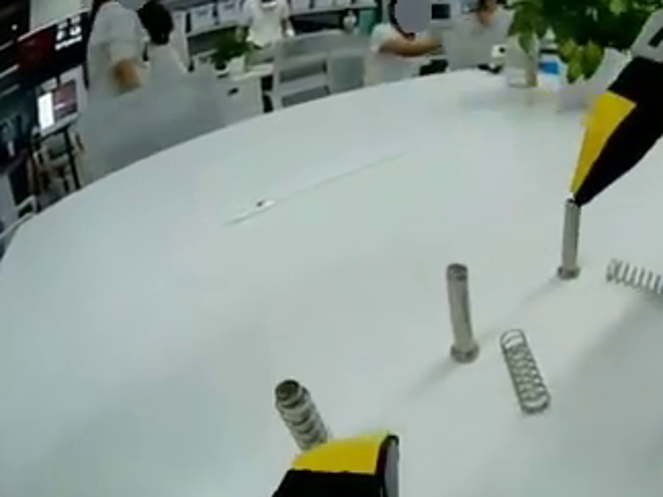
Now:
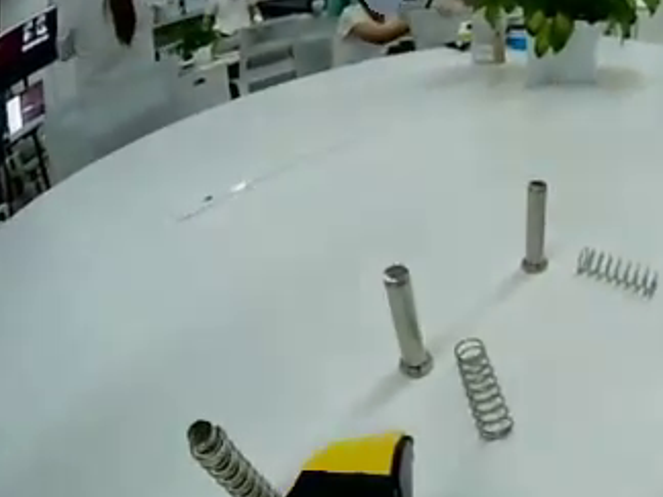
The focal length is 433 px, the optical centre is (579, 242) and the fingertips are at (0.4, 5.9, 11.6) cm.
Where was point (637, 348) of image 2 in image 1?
[658, 346]
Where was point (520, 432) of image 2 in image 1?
[555, 418]
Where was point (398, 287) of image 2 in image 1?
[457, 281]
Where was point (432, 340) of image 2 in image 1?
[479, 332]
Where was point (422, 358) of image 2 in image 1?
[471, 346]
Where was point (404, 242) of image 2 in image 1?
[448, 249]
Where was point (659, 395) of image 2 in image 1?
out of view
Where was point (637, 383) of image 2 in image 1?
[658, 375]
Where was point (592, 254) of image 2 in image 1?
[619, 265]
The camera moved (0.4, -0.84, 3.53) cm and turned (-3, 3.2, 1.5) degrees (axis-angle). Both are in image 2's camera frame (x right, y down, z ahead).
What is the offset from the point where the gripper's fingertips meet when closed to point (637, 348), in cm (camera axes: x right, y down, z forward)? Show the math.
Match in image 1: (658, 346)
Lens distortion: small
Corrected for the turn = (658, 346) rotated by (3, -3.2, -1.5) degrees = (635, 320)
Disparity in y = 320 − 348 = -28 px
Pixels from centre = 320 − 242 = 78 px
Depth = (focal length × move down − pixels from centre × move ahead) ÷ disparity = (433 × (-0.84) − 78 × 3.53) ÷ (-28) = (-363.72 − 275.34) ÷ (-28) = -639.06 ÷ (-28) = 22.8 cm
Right of the camera = (x − centre x) × depth ÷ focal length = (637 − 579) × 22.8 ÷ 433 = 3.1 cm
Down from the camera = (y − centre y) × depth ÷ focal length = (348 − 242) × 22.8 ÷ 433 = 5.6 cm
Offset = (right, down, depth) − fingertips = (3.1, 5.6, 22.8) − (0.4, 5.9, 11.6) = (2.7, -0.3, 11.2) cm
Between the fingers? no
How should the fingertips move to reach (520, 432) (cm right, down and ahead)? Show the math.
Match in image 1: (555, 418)
Lens distortion: too large to triangulate
Depth ≈ 17.4 cm
Right of the camera ≈ -2.5 cm
Down from the camera ≈ 8.2 cm
Offset = (right, down, depth) − fingertips = (-2.5, 8.2, 17.4) − (0.4, 5.9, 11.6) = (-2.9, 2.3, 5.8) cm
Between the fingers? no
